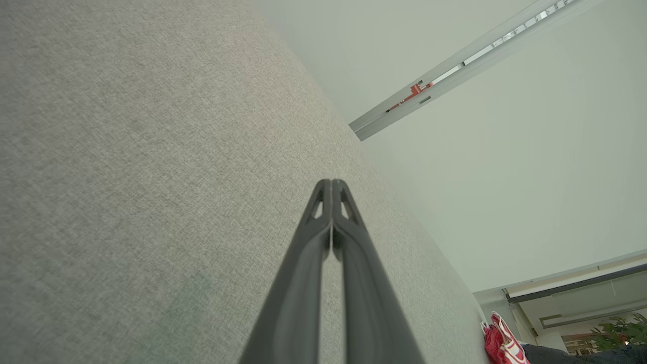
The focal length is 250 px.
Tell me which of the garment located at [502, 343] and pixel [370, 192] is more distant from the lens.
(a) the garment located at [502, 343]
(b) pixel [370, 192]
a
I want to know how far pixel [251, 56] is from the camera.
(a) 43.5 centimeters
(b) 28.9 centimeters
b
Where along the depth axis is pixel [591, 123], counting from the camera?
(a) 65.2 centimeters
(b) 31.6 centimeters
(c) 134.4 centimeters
a
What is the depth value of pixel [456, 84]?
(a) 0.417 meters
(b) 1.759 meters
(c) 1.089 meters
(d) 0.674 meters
d
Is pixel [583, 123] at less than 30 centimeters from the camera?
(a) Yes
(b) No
b
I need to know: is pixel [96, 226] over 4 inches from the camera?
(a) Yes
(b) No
a
